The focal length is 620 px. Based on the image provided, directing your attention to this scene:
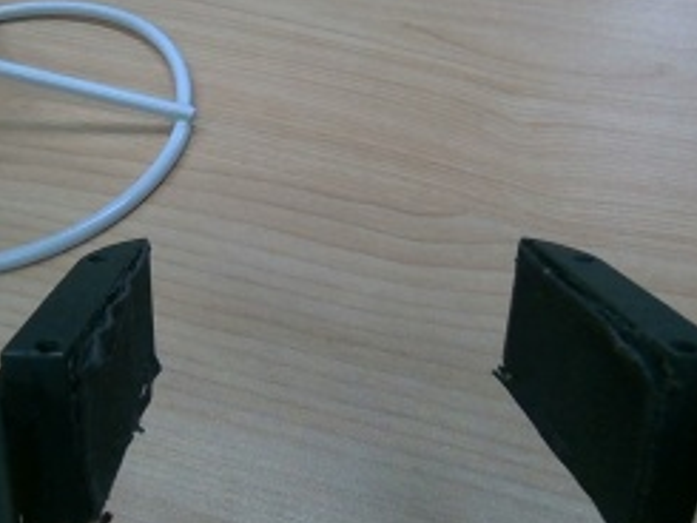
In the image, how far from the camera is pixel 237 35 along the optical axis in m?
0.237

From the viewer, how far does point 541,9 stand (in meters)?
0.258

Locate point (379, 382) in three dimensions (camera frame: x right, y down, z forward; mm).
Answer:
(7, 30, 156)

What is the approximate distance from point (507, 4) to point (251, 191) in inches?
5.68

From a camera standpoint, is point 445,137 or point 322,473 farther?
point 445,137

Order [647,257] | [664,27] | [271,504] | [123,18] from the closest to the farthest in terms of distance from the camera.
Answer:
[271,504] < [647,257] < [123,18] < [664,27]

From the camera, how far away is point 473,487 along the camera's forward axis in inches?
5.64

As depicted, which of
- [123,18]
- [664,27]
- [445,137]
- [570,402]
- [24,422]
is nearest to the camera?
[24,422]

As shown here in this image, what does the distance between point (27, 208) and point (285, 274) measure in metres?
0.083

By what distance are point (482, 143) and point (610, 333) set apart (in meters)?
0.139

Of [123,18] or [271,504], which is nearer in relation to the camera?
[271,504]

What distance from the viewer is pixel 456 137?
0.687 ft

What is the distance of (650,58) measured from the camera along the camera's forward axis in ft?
0.794

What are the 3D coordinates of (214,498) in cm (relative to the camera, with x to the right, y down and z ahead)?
(-3.0, 5.3, 13.6)

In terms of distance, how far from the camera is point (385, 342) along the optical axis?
16.3cm

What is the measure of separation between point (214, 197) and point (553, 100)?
0.124 metres

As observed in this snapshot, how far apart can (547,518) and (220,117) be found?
152 millimetres

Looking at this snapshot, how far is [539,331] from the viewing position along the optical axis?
0.095 m

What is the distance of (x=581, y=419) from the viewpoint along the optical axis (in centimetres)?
8.6

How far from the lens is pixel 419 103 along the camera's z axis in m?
0.219

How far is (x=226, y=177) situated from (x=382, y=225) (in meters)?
0.052

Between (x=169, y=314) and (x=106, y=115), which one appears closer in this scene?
(x=169, y=314)

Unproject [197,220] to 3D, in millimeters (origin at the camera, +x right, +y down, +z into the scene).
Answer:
(-45, -12, 181)
